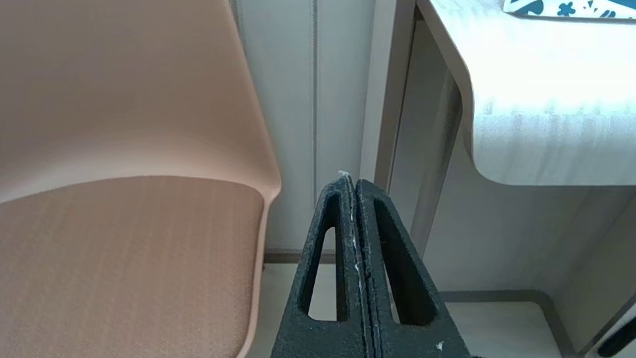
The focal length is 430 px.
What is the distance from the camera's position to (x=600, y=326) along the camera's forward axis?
814mm

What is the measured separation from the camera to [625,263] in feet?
2.45

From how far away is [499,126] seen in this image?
0.27 m

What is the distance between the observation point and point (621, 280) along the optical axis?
2.493ft

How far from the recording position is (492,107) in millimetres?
268

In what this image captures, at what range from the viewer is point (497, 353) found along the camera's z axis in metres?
0.90

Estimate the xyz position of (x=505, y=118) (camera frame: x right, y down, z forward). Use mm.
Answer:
(117, -38, 267)

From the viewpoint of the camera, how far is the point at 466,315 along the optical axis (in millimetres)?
950

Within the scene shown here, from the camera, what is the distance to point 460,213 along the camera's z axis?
0.82 metres

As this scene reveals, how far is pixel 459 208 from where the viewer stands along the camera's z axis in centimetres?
81.2

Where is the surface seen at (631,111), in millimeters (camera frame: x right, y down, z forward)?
(195, -42, 266)
